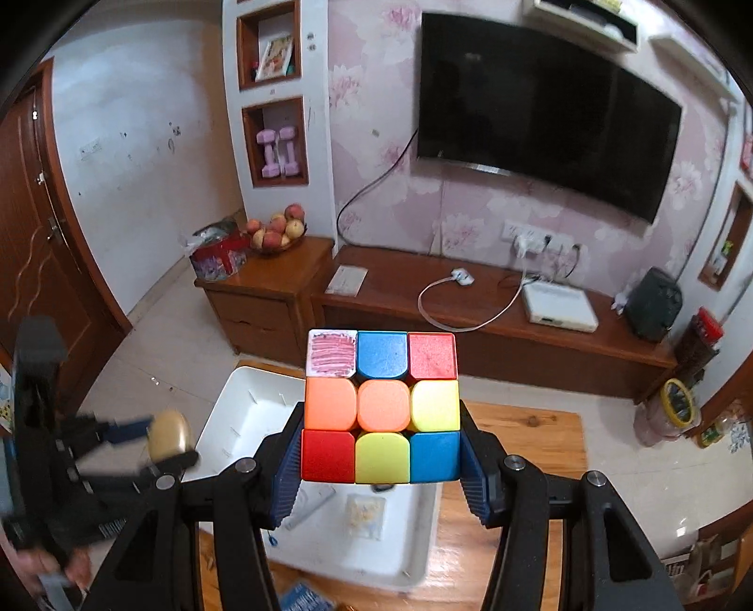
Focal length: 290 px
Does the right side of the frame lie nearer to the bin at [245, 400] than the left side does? No
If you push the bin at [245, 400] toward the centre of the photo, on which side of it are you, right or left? Left
